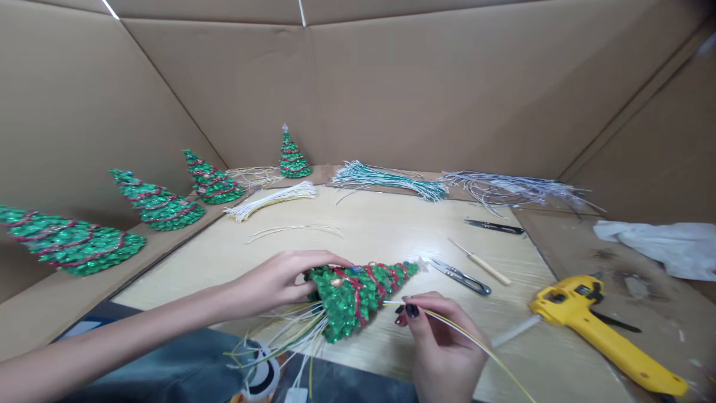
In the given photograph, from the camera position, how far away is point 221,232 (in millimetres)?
396

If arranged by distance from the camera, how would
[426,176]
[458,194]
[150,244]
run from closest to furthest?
[150,244]
[458,194]
[426,176]

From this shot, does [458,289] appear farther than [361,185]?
No

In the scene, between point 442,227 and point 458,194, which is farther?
point 458,194

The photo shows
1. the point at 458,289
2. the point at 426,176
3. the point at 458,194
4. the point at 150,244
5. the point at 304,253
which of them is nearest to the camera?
the point at 304,253

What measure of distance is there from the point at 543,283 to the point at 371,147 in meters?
0.582

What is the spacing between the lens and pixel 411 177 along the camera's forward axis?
571 mm

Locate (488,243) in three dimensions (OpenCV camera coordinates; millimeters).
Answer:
(244, 103, 347)

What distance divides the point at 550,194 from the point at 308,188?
63.0 cm

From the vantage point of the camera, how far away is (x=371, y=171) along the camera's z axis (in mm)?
579

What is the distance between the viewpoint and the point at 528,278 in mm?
288

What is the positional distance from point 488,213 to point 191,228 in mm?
672

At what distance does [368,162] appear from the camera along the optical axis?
636mm

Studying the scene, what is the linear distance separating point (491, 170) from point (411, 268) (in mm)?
529

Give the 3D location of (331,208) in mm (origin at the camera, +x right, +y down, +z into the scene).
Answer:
(-67, 22, 457)

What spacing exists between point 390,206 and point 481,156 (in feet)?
1.298

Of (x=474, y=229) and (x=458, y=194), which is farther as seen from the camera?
(x=458, y=194)

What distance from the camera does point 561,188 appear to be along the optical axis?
0.488m

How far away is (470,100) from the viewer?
1.871 ft

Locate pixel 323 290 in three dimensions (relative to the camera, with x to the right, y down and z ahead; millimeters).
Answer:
(-36, 123, 189)

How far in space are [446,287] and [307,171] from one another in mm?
535

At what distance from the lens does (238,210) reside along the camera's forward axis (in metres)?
0.430

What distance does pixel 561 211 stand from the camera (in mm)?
421
